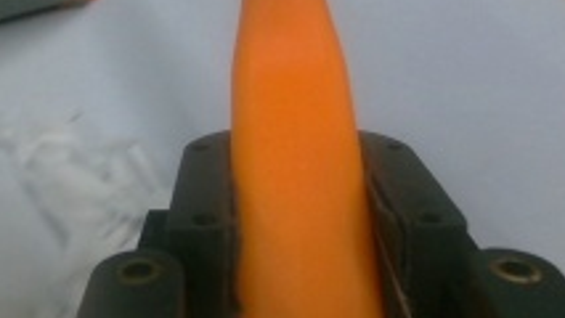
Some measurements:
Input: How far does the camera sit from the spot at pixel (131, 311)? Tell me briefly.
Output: The spot at pixel (131, 311) appears at a camera distance of 62 millimetres.
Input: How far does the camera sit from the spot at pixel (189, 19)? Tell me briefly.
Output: The spot at pixel (189, 19) appears at a camera distance of 203 millimetres.
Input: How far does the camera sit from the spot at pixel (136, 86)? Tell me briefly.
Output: The spot at pixel (136, 86) appears at a camera distance of 185 millimetres.
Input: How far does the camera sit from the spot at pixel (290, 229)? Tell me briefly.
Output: The spot at pixel (290, 229) appears at a camera distance of 84 millimetres.
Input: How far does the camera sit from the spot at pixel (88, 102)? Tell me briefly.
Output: The spot at pixel (88, 102) appears at a camera distance of 179 millimetres.
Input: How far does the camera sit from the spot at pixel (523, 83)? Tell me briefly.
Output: The spot at pixel (523, 83) appears at a camera distance of 204 millimetres.
